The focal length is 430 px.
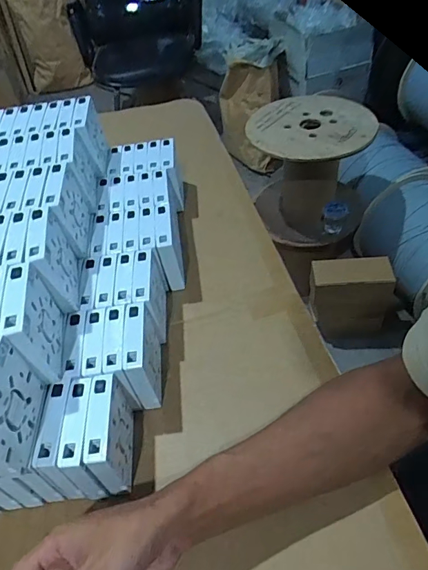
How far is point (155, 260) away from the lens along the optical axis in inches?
21.92

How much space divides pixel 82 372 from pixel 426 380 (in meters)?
0.32

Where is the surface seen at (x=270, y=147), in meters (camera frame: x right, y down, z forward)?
(0.141, -0.344, 1.080)

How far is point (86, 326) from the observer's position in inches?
18.38

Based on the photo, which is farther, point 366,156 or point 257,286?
point 366,156

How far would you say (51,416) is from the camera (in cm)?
40.0

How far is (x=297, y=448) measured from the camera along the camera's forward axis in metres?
0.37

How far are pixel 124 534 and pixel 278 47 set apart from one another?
197.2 cm

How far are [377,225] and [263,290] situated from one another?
0.87 metres

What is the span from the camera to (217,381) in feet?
1.65

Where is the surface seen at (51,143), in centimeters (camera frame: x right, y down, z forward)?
(-21.2, -18.4, 56.3)

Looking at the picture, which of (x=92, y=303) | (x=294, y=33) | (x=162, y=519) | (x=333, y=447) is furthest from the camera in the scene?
(x=294, y=33)

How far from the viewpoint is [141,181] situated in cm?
63.7

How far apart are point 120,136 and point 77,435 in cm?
80.0

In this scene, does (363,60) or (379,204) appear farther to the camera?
(363,60)

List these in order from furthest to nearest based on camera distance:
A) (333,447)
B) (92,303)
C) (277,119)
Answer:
(277,119)
(92,303)
(333,447)

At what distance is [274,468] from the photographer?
360mm

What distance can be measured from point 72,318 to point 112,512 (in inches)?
8.38

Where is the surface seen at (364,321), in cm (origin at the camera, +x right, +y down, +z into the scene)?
(44.3, 10.7, 127.0)

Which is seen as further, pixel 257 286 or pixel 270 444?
pixel 257 286

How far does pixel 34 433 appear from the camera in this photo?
38.3 centimetres

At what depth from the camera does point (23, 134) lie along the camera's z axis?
1.917 ft

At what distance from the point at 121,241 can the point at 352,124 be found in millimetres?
848
